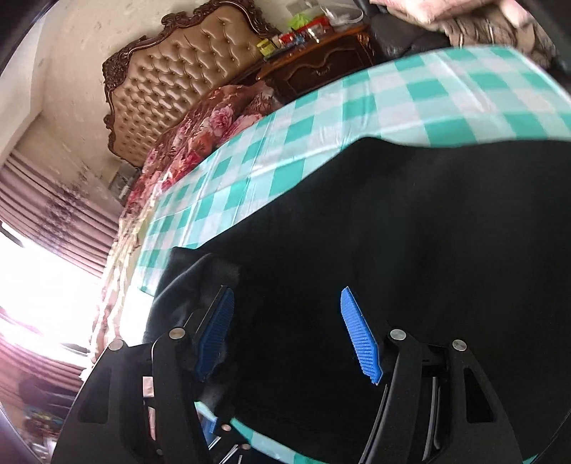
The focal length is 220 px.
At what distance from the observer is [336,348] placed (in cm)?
16.1

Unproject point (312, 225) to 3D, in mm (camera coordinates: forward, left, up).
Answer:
(229, -27, 12)

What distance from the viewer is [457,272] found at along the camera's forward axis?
12.2 centimetres

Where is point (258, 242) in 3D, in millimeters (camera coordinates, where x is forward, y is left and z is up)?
(262, 34, -7)

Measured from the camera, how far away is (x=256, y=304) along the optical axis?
0.222 metres

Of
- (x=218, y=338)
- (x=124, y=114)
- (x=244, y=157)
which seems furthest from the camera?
(x=124, y=114)

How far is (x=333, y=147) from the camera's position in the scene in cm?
27.7

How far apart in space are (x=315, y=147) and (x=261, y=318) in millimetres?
242

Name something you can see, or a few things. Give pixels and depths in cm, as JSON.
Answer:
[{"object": "dark wooden nightstand", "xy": [321, 61], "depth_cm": 72.4}, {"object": "pants", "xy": [410, 268], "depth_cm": 14.6}, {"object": "tufted brown headboard", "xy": [171, 75], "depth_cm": 107.7}]

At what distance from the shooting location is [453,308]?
115 millimetres

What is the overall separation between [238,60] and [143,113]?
0.974 m

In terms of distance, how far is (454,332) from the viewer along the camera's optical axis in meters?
0.107

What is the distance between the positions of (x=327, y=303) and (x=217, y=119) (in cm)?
103.5

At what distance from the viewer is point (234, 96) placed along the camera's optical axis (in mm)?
952

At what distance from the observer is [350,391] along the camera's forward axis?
0.438 ft

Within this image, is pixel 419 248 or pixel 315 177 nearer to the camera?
pixel 419 248

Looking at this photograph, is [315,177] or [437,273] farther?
[315,177]

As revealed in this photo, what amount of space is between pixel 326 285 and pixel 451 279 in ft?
0.357
